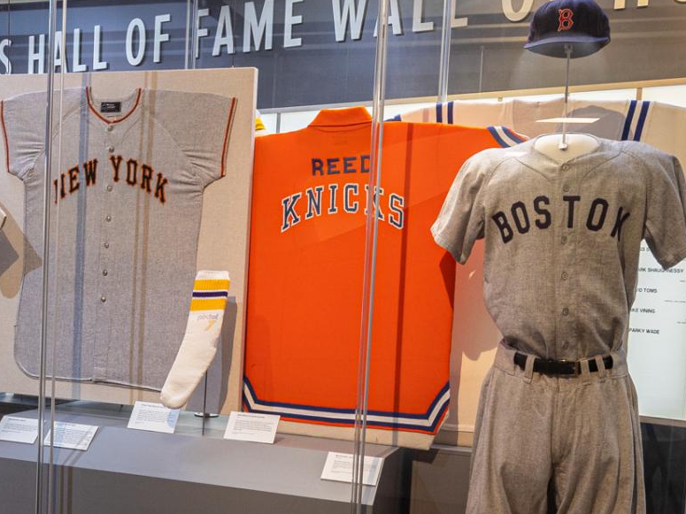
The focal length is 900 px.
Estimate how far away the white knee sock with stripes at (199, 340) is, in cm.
233.8
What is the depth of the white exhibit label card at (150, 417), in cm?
242.4
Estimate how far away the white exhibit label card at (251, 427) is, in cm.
233.8
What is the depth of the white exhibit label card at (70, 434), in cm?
244.5
